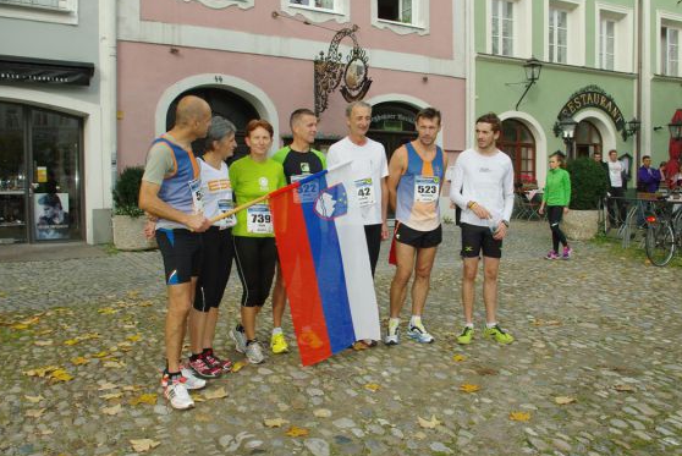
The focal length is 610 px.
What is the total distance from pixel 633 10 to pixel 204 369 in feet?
63.3

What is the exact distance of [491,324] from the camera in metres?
5.19

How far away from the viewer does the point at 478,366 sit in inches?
176

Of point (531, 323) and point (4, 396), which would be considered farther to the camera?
point (531, 323)

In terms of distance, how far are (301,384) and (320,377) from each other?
19 cm

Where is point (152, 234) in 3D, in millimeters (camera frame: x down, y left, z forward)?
(36, 1132, 3659)

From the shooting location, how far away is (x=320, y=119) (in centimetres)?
1342

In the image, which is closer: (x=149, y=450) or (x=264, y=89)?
(x=149, y=450)

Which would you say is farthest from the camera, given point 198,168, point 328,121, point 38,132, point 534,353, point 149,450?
point 328,121

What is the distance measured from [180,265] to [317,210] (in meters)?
1.22

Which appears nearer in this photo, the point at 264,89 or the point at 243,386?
the point at 243,386

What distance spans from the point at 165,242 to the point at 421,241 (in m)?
2.13

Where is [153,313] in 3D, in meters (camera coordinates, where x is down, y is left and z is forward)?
(0.84, 1.84, 6.00)

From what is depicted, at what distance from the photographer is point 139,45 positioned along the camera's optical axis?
11.6 m

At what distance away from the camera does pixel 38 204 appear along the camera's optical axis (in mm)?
11411

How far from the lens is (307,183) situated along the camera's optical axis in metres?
4.49

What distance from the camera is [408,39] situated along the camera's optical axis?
14800 mm

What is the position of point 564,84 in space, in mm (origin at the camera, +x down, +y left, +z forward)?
(-4136, -6451, 17340)

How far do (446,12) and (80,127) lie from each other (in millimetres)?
9260

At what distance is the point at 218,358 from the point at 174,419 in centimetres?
80

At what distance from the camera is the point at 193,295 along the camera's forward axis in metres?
3.94

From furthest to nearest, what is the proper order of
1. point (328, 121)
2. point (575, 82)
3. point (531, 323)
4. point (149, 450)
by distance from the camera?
point (575, 82)
point (328, 121)
point (531, 323)
point (149, 450)

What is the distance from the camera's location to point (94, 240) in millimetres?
11413
